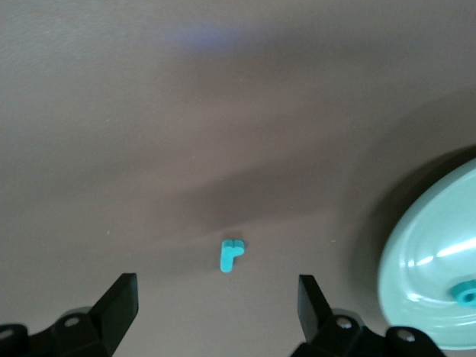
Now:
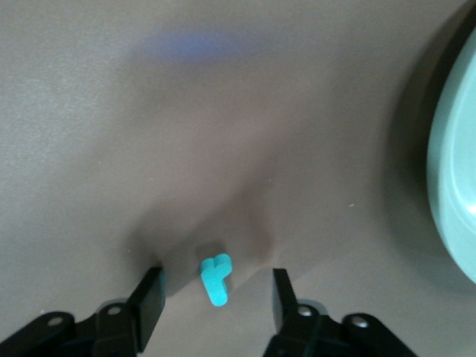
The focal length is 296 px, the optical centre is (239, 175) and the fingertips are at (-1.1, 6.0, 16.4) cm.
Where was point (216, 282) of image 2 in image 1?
[229, 256]
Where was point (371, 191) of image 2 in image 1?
[349, 238]
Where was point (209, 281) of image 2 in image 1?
[225, 254]
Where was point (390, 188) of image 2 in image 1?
[362, 241]
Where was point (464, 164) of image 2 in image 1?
[413, 244]
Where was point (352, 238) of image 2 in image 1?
[324, 261]
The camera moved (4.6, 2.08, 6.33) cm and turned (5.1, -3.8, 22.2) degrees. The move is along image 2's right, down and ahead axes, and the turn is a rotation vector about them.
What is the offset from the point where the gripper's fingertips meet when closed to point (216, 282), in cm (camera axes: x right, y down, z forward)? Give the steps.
Same point in image 1: (229, 256)
Lens distortion: small
With the camera's turn undone = (229, 256) rotated by (-5.1, 3.8, -22.2) degrees = (286, 279)
Shift in x = 286 - 216 = 70 px
Pixels from centre = 286 - 239 = 47 px
Depth = (focal length * move right - pixels from centre * move ahead) / shift = (296 * 4.6 - 47 * 6.33) / 70 = (1361.6 - 297.51) / 70 = 1064.09 / 70 = 15.2 cm
Right of the camera = (x - centre x) * depth / focal length = (216 - 239) * 15.2 / 296 = -1.2 cm
Down from the camera = (y - centre y) * depth / focal length = (282 - 175) * 15.2 / 296 = 5.5 cm
From the fingertips = (right, down, depth) - fingertips = (-1.2, 5.5, 15.2) - (-1.1, 6.0, 16.4) = (-0.1, -0.5, -1.2) cm
Would closing now pinch that exact spot? yes
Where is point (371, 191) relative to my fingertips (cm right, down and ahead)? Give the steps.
Same point in image 1: (349, 238)
Lens distortion: small
With the camera's turn undone = (349, 238) rotated by (-5.1, 3.8, -22.2) degrees = (395, 215)
Shift in x = 395 - 371 = 24 px
Pixels from centre = 395 - 239 = 156 px
Depth = (focal length * move right - pixels from centre * move ahead) / shift = (296 * 4.6 - 156 * 6.33) / 24 = (1361.6 - 987.48) / 24 = 374.12 / 24 = 15.6 cm
Right of the camera = (x - centre x) * depth / focal length = (371 - 239) * 15.6 / 296 = 7.0 cm
Down from the camera = (y - centre y) * depth / focal length = (191 - 175) * 15.6 / 296 = 0.8 cm
From the fingertips = (right, down, depth) - fingertips = (7.0, 0.8, 15.6) - (-1.1, 6.0, 16.4) = (8.1, -5.2, -0.8) cm
Would closing now pinch that exact spot? no
